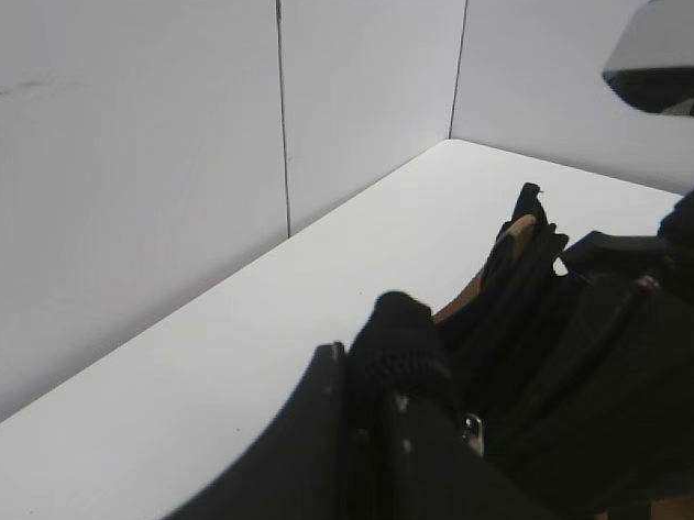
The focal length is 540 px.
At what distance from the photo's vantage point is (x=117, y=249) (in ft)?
1.477

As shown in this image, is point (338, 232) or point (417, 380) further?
point (338, 232)

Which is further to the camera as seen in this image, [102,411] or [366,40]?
[366,40]

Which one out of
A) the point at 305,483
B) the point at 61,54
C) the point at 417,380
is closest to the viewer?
the point at 305,483

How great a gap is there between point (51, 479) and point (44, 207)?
18.3 centimetres

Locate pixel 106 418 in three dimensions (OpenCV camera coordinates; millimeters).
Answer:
(-174, 114, 398)

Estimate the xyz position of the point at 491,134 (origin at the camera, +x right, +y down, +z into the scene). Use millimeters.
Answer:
(227, -198, 847)

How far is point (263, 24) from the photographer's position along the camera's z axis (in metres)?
0.489

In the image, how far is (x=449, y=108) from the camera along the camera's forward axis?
857 millimetres

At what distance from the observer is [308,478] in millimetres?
71

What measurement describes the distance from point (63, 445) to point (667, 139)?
781mm

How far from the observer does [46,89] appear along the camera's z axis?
0.358m

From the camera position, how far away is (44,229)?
393 mm

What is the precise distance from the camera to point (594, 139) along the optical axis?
0.777 metres

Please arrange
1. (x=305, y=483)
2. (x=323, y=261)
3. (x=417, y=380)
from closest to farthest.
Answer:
(x=305, y=483), (x=417, y=380), (x=323, y=261)

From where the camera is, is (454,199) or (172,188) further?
(454,199)

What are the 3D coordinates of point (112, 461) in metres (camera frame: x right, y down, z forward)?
(-0.157, 0.135, 0.371)

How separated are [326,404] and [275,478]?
0.021 m

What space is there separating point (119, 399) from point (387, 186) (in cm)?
43.2

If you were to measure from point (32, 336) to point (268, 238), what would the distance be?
25.4 cm

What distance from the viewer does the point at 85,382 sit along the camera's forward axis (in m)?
0.424

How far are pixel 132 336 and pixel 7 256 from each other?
13.8 centimetres

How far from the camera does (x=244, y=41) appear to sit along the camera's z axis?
47.8 cm
